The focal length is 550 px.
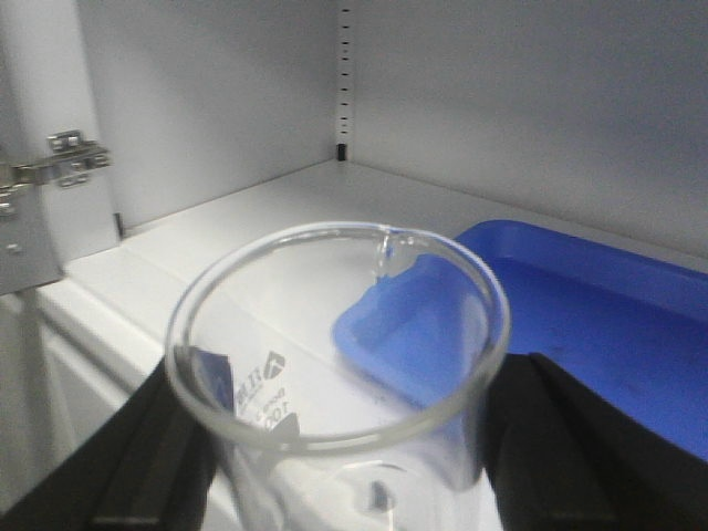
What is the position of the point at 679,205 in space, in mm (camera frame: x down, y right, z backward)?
(-43, 320, -544)

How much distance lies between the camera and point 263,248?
4.76 inches

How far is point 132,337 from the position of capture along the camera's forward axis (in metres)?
0.43

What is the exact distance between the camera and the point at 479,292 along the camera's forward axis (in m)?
0.11

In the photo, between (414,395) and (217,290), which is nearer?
(217,290)

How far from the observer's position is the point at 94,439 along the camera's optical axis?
0.274 ft

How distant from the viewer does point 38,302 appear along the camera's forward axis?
496 mm

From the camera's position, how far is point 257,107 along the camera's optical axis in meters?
0.67

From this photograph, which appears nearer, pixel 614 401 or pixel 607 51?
pixel 614 401

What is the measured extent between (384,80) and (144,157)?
12.57 inches

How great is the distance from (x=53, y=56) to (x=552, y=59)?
469 mm

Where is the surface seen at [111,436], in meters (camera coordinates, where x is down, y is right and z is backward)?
(0.029, -0.037, -0.084)

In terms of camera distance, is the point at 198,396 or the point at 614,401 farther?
the point at 614,401

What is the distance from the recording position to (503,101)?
621 millimetres

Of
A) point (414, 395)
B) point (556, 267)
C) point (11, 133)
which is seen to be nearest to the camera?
point (414, 395)

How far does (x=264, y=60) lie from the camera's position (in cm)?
65.2

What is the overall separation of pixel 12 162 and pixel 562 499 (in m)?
0.48

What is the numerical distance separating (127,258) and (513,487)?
1.666 ft

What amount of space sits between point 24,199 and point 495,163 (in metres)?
0.48

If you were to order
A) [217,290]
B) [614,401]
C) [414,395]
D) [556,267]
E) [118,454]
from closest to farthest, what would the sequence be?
[118,454] < [217,290] < [414,395] < [614,401] < [556,267]

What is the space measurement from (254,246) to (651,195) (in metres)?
0.54

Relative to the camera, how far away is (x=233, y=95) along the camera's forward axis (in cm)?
63.3

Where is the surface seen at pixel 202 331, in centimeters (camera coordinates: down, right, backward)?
(1.6, -3.0, -10.7)
